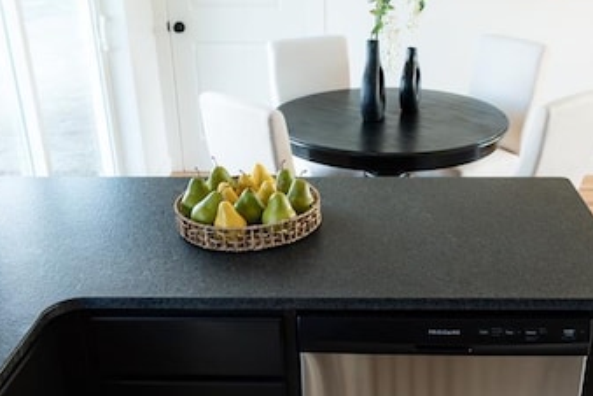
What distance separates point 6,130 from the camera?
9.78ft

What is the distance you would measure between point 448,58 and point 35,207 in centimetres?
306

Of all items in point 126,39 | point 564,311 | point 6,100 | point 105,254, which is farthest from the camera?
point 126,39

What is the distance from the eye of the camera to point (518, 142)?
349 centimetres

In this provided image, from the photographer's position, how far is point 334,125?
2.99 m

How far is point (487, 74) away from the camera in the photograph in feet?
12.0

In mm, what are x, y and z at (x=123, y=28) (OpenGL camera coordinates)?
(-887, 867, -3983)

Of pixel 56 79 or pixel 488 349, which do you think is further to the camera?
pixel 56 79

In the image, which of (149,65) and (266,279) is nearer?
(266,279)

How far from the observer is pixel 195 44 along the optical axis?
15.0 ft

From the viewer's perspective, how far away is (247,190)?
172 centimetres

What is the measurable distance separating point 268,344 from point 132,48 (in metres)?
2.86

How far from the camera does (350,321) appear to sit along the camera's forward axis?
1466mm

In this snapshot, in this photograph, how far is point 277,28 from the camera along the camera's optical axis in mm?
4512

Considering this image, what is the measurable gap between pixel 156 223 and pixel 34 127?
1497 mm

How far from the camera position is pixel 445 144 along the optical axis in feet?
8.85

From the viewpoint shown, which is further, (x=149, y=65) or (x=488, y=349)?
(x=149, y=65)

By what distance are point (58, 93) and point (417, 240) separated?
2.31 metres

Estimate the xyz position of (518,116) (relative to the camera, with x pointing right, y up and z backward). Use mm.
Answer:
(1055, 386, -3493)

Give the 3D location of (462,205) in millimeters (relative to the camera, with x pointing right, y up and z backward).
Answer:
(433, -20, -1914)

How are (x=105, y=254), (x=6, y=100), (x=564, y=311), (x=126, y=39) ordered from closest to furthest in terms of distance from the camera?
(x=564, y=311), (x=105, y=254), (x=6, y=100), (x=126, y=39)

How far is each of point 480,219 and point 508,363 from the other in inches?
17.9

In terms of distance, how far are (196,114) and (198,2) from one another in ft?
2.20
